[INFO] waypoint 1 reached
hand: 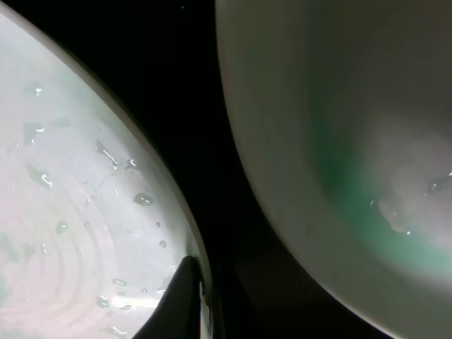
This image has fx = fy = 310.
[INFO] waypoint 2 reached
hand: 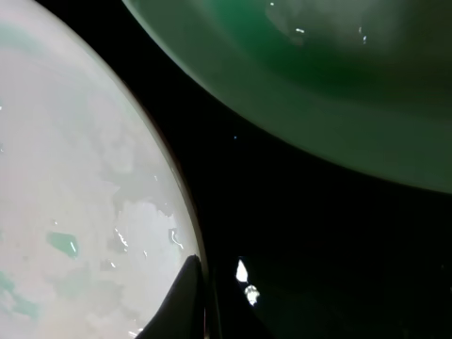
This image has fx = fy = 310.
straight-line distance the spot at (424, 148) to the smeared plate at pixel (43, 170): 129mm.
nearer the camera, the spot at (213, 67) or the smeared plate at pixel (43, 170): The spot at (213, 67).
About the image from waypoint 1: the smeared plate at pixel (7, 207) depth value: 96mm.
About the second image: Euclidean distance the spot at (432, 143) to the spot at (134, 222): 96mm.
